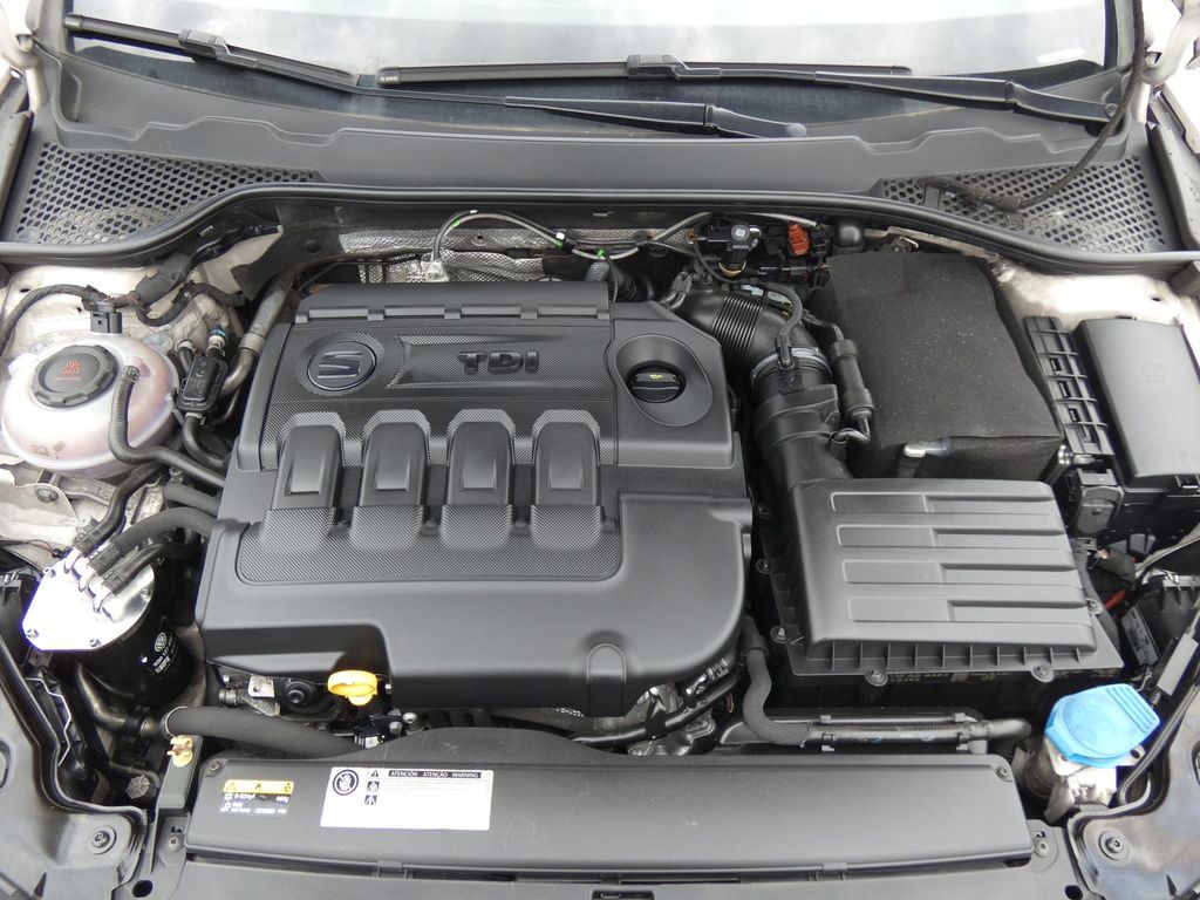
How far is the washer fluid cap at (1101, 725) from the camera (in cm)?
79.5
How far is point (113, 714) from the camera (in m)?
0.895
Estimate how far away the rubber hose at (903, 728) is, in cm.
86.8
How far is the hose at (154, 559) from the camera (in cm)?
86.5
